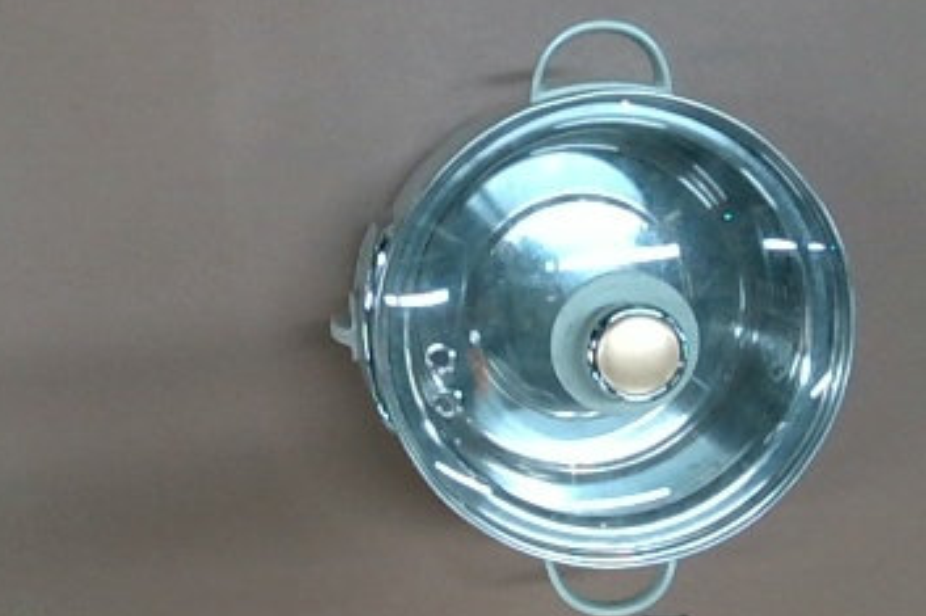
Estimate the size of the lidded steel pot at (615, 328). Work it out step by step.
Actual size ~ 24.7 cm
Edge pixels: (437, 153), (781, 496)
Size in the image = sqrt((781 - 437)**2 + (496 - 153)**2) = 486 px
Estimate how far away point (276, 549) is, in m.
0.650
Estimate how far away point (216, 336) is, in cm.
63.7
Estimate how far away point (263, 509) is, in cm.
64.7
